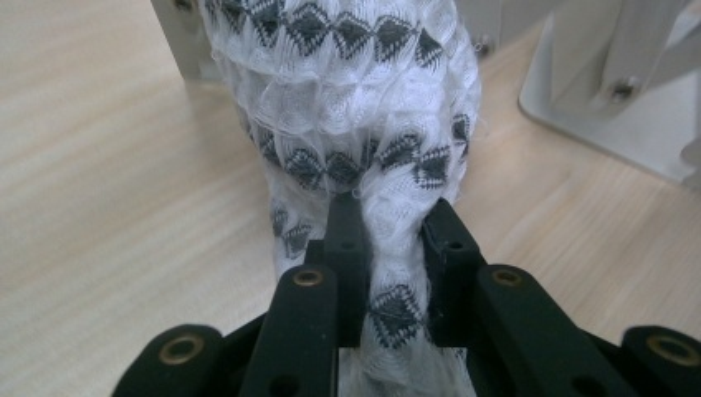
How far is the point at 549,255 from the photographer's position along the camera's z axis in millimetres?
139

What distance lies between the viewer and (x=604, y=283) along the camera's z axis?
136mm

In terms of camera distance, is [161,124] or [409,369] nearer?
[409,369]

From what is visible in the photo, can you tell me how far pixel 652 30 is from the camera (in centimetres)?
10.6

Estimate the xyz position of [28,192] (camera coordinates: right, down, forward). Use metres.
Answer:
(-0.116, -0.002, 0.129)

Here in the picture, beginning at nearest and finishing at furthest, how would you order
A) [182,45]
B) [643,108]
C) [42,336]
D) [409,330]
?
1. [409,330]
2. [42,336]
3. [182,45]
4. [643,108]

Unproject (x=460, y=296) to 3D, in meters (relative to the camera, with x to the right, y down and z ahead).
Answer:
(0.024, 0.021, 0.077)

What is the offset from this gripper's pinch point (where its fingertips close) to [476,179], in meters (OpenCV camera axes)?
(0.044, -0.014, 0.039)

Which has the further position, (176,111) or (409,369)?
(176,111)

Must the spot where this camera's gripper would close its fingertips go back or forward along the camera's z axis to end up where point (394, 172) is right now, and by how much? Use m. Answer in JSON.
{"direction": "back", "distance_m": 0.024}

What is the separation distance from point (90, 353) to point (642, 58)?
196 mm

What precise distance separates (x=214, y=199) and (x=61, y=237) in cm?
5.2

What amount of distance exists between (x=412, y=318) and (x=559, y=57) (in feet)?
0.428

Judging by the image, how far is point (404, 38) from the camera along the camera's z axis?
0.085m

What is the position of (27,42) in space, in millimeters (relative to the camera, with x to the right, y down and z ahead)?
(-143, -69, 158)

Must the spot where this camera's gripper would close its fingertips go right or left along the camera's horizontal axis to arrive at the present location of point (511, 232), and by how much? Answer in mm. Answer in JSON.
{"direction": "right", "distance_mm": 54}

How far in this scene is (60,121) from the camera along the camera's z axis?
143mm

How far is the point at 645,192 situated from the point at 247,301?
17.5 centimetres

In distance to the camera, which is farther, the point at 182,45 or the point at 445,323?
the point at 182,45

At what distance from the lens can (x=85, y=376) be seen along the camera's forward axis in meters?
0.106

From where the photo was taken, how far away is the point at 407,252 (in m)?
0.083

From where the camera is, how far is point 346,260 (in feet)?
0.247

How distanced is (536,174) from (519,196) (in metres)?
0.015

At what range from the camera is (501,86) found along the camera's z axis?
0.584 feet

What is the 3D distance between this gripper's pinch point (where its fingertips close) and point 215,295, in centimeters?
6.2

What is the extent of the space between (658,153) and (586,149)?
0.035m

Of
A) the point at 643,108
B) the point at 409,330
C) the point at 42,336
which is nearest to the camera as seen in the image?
the point at 409,330
